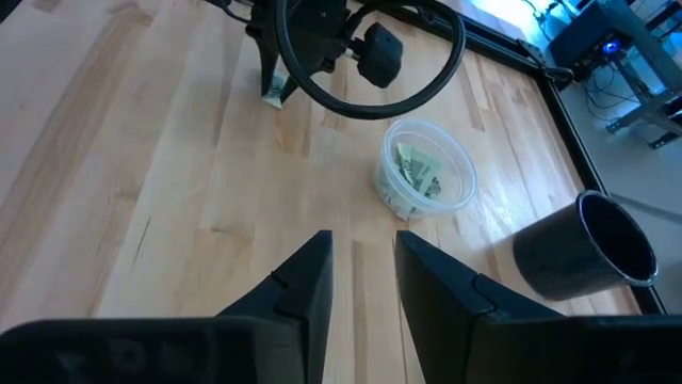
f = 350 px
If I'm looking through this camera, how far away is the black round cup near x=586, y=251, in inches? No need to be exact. 13 inches
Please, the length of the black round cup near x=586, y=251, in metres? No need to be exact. 0.12 metres
